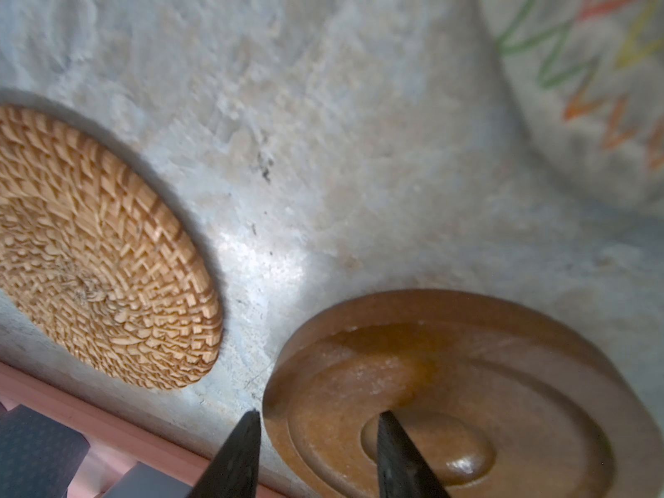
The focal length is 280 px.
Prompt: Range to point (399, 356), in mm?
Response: It's 72 millimeters away.

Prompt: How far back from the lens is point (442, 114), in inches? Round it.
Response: Roughly 2 inches from the viewpoint.

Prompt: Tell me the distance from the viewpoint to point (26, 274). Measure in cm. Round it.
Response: About 10 centimeters from the camera.

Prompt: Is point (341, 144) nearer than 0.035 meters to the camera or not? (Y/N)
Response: N

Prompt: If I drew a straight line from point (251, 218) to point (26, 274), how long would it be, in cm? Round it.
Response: Somewhere around 10 centimeters.

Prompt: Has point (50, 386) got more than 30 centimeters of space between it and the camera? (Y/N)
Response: N

